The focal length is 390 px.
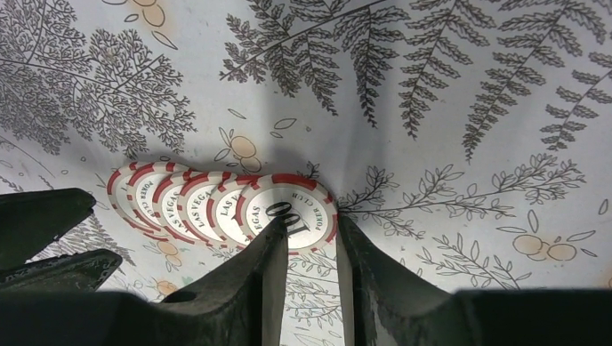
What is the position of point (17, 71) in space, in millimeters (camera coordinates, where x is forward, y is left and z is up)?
(162, 120, 42)

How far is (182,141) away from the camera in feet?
0.504

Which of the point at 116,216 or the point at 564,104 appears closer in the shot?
the point at 564,104

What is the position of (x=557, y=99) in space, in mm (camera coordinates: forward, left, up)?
(97, -65, 19)

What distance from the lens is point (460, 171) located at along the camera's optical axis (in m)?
0.120

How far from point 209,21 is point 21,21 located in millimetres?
81

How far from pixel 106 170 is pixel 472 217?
16.1 centimetres

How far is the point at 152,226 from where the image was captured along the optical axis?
0.595 feet

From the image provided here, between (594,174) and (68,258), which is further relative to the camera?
(68,258)

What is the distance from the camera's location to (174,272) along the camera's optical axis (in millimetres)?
221

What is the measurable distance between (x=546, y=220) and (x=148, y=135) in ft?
0.490

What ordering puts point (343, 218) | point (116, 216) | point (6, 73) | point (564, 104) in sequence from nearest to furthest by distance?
point (564, 104) < point (343, 218) < point (6, 73) < point (116, 216)

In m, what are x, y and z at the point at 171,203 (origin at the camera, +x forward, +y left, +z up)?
(0.164, 0.057, -0.013)

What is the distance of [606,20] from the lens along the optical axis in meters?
0.084

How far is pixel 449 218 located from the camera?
5.19 inches

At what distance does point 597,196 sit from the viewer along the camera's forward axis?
0.357ft

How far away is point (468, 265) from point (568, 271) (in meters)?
0.032

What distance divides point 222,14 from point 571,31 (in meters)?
0.092

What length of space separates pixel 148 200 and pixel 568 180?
0.157m

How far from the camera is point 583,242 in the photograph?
120 millimetres

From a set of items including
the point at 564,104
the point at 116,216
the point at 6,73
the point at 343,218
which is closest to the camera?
the point at 564,104

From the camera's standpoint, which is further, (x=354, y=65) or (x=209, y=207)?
(x=209, y=207)

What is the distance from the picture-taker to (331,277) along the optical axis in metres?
0.174
